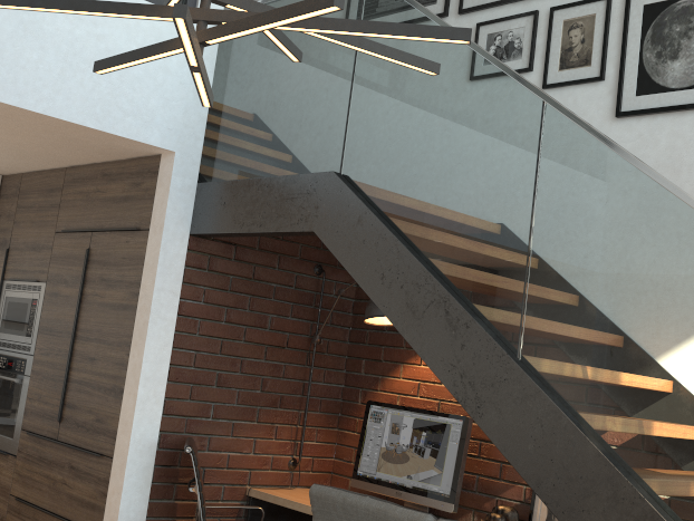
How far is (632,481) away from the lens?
307cm

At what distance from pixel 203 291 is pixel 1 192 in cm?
215

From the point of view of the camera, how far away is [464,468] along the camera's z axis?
4865mm

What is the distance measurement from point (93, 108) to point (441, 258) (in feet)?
6.29

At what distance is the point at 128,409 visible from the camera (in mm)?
4872

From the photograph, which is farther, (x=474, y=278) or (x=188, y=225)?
(x=188, y=225)

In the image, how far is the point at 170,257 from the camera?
16.3 feet

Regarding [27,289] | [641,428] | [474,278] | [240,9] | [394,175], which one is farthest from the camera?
[27,289]

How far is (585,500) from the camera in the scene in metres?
3.16

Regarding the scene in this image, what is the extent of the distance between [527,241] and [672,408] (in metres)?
0.79

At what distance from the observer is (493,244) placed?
364cm

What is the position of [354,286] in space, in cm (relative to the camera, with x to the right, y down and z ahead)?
(4, 15, 584)

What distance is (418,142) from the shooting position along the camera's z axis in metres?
4.01

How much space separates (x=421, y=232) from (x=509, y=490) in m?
1.59

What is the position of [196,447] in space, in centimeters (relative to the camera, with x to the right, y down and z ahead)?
(-75, 94, 498)

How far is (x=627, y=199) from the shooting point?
3.27 meters

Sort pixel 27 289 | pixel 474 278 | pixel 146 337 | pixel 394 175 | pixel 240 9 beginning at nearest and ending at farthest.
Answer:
1. pixel 240 9
2. pixel 474 278
3. pixel 394 175
4. pixel 146 337
5. pixel 27 289

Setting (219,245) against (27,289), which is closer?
(219,245)

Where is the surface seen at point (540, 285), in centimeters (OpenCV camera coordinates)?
(67, 8, 347)

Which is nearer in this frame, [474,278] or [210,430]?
[474,278]

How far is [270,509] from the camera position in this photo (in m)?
5.39

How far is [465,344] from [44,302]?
3059mm

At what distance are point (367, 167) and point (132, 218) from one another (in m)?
1.56
